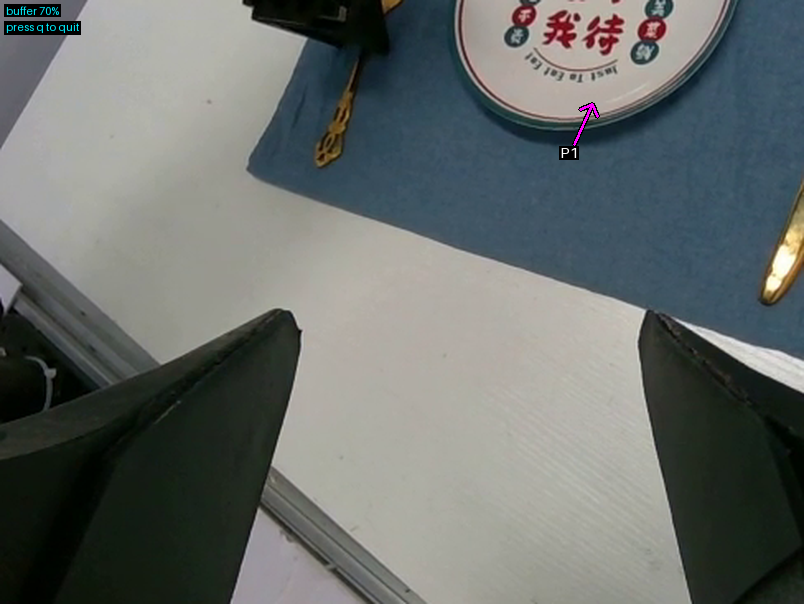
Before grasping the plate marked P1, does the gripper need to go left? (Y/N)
N
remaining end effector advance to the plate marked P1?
10.4 inches along the approach axis.
